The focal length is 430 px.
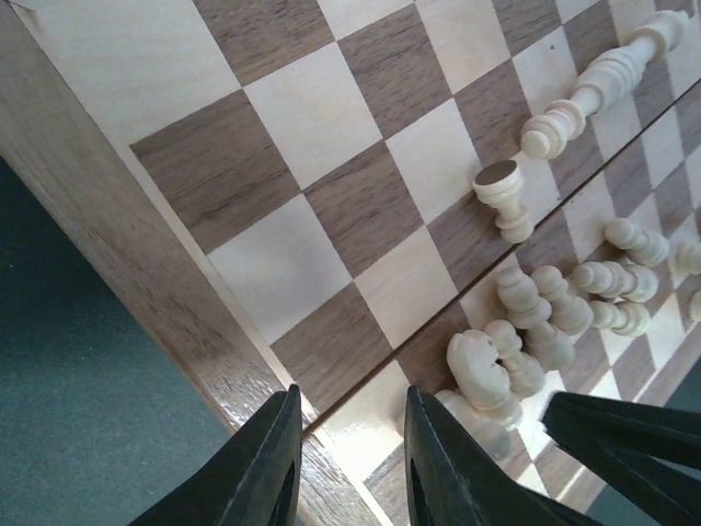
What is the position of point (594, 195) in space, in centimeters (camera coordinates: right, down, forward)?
(10.1, -2.9, 17.8)

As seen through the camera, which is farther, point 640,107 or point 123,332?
point 640,107

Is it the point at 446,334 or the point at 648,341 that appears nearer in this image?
the point at 446,334

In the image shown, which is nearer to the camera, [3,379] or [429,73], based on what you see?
[3,379]

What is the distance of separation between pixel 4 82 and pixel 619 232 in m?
0.20

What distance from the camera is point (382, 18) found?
0.12 m

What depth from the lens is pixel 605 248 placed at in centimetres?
18.6

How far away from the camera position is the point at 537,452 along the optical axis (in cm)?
18.1

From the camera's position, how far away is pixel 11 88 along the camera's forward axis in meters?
0.09

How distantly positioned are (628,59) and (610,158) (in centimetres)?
4.1

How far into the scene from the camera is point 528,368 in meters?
0.15

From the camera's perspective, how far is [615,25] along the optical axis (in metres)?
0.17

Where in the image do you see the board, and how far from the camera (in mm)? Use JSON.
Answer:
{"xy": [121, 275], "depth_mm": 98}

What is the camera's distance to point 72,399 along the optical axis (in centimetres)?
11.7

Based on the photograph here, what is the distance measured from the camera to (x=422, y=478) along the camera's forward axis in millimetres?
76

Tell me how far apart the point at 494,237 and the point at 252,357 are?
0.09 meters

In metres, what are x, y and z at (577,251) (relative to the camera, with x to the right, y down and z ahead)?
(0.093, -0.006, 0.177)

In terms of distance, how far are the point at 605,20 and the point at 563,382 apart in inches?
5.89
